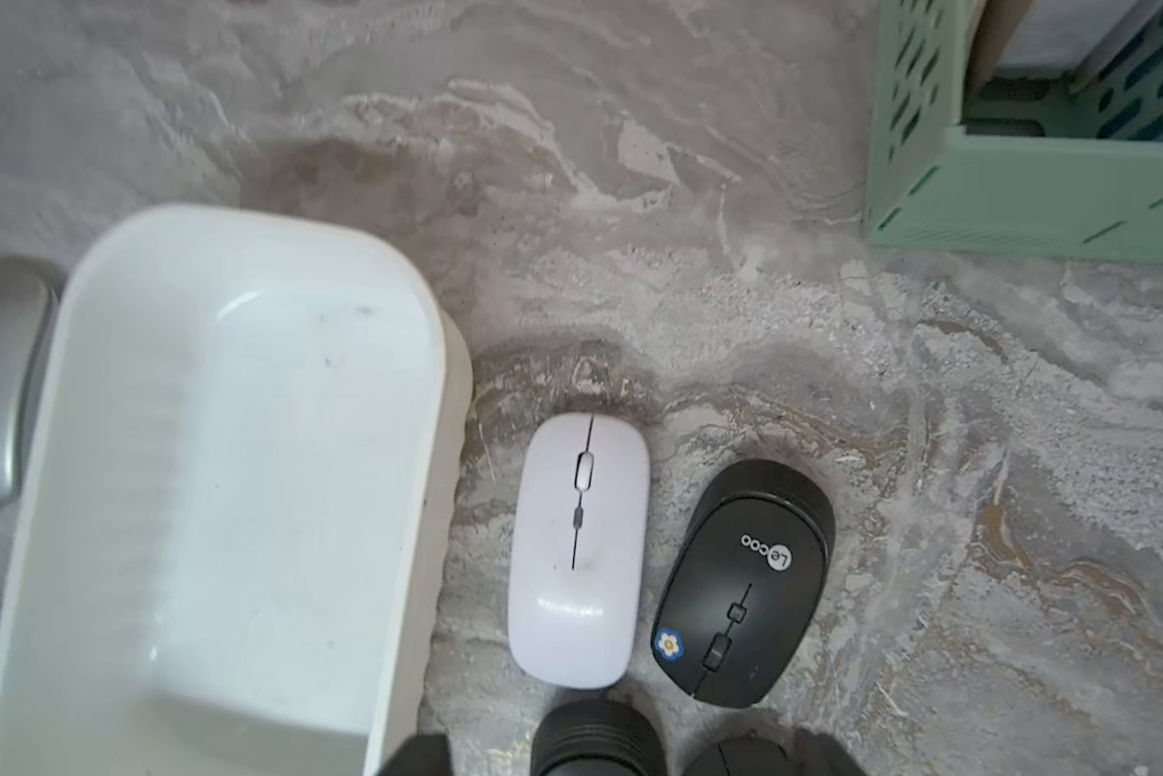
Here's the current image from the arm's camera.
<question>Tell me the width of the black mouse located at (749, 572) in the real world. Give it in mm.</question>
<answer>58</answer>
<question>How wide do my fingers need to spread to hold the white mouse located at (582, 483)? Give it in mm.</question>
<answer>56</answer>
<question>I'd like to know the distance between the white storage box located at (208, 676) and the black mouse located at (749, 572). Give it in mm.</question>
<answer>263</answer>
